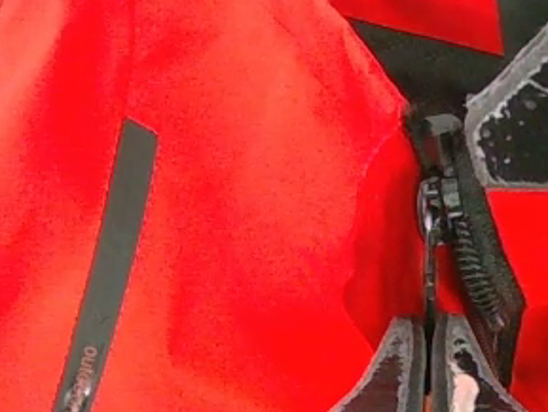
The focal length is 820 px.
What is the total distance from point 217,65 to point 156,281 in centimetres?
8.1

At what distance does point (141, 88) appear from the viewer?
11.46 inches

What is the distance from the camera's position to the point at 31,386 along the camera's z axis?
1.018ft

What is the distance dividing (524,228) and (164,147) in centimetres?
12.5

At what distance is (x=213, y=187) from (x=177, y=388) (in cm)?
7.3

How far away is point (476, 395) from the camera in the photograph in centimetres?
10.0

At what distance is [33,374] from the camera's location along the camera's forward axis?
31.0 centimetres

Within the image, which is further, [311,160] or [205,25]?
[205,25]

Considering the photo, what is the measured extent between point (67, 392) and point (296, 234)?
0.373ft

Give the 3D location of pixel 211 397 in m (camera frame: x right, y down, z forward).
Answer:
(-0.020, 0.065, 0.287)

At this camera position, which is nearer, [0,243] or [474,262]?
[474,262]

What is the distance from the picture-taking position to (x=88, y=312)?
308mm

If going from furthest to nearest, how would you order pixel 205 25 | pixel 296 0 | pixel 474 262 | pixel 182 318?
pixel 182 318 → pixel 205 25 → pixel 296 0 → pixel 474 262

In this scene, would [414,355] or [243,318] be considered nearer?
[414,355]

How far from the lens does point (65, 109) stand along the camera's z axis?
296mm

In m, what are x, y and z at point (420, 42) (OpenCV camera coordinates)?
(0.056, -0.062, 0.311)

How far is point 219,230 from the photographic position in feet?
0.908

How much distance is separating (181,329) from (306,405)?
0.055 metres

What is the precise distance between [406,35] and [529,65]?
0.717 feet

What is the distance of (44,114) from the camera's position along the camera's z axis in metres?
0.296

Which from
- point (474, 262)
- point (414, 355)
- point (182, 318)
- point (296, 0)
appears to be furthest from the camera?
point (182, 318)

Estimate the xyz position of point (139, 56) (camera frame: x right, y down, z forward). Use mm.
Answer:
(-42, -49, 286)

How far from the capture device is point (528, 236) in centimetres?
24.4
